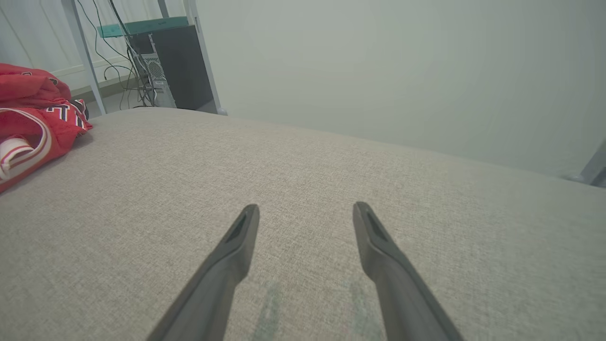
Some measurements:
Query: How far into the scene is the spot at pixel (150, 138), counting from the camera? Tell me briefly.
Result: Depth: 32.9 centimeters.
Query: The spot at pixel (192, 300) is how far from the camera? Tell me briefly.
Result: Roughly 6.2 centimeters from the viewpoint.
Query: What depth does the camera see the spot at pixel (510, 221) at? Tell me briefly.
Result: Depth: 17.7 centimeters.
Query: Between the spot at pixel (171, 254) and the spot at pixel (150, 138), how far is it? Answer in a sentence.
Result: I get 23.5 centimeters.
